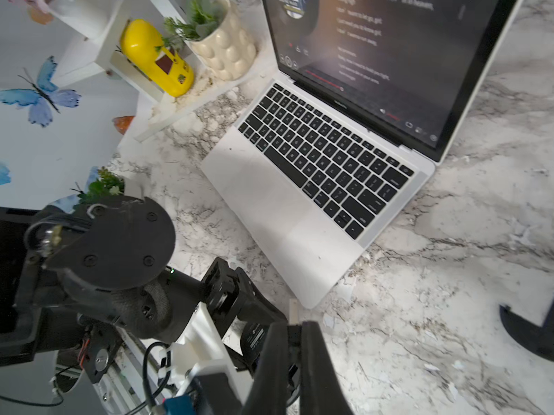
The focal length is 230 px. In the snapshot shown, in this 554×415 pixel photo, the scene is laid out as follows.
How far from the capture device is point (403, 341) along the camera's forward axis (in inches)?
8.88

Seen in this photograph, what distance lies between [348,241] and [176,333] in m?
0.190

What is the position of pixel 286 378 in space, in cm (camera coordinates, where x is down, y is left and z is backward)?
(4.5, -0.3, -6.6)

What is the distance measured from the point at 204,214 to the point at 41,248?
0.242 metres

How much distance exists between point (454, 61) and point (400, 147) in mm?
107

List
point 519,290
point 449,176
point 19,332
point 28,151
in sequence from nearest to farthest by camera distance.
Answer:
point 19,332 < point 519,290 < point 449,176 < point 28,151

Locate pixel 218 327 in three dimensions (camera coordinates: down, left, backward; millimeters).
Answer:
(93, 48, -196)

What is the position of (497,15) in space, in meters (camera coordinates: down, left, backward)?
(-0.114, -0.140, -0.140)

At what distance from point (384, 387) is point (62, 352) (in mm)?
509

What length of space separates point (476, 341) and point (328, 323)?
0.136m

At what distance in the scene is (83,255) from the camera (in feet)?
0.390

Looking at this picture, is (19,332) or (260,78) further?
(260,78)

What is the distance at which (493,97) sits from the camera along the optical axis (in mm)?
250

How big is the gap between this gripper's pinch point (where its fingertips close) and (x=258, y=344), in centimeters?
16.1

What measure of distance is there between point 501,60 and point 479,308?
0.263 metres

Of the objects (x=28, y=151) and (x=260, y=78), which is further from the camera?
(x=28, y=151)

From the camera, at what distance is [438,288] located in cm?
22.5

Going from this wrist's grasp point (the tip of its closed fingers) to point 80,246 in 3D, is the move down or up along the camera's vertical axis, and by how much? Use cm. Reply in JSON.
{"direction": "up", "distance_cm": 3.2}

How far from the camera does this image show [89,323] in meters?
0.411

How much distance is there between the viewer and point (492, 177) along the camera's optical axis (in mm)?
229

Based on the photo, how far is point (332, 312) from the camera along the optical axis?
262 millimetres

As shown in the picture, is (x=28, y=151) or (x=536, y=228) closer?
(x=536, y=228)

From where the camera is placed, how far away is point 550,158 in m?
0.212

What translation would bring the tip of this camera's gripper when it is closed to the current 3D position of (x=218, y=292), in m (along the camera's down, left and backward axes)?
(0.016, 0.054, -0.102)

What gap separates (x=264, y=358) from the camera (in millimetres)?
75

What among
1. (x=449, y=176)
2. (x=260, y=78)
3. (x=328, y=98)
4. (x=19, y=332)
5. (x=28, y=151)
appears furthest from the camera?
(x=28, y=151)

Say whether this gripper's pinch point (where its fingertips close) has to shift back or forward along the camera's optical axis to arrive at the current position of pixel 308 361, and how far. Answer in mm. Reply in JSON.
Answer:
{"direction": "back", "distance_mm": 26}
